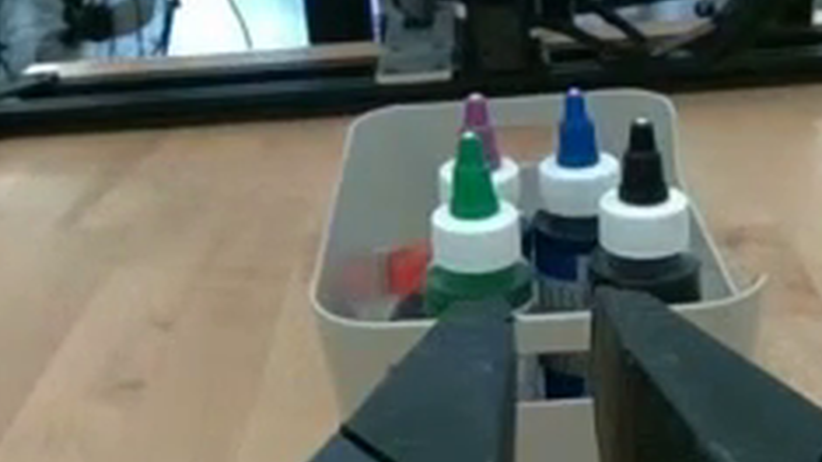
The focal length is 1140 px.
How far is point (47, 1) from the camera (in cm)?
340.2
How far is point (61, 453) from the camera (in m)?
0.42
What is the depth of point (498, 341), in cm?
9.3
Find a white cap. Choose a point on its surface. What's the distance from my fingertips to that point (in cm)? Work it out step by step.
Where the fingertips would meet: pixel (541, 322), depth ≈ 11.0 cm
White cap: pixel (641, 229), depth ≈ 34.0 cm
Forward = object depth - fingertip depth = 34.0 - 11.0 = 23.0 cm
Right of the fingertips ≈ 5.2 cm
Down from the fingertips ≈ 1.2 cm
Total distance = √(forward² + right² + down²) = √(23.0² + 5.2² + 1.2²) = 23.6 cm
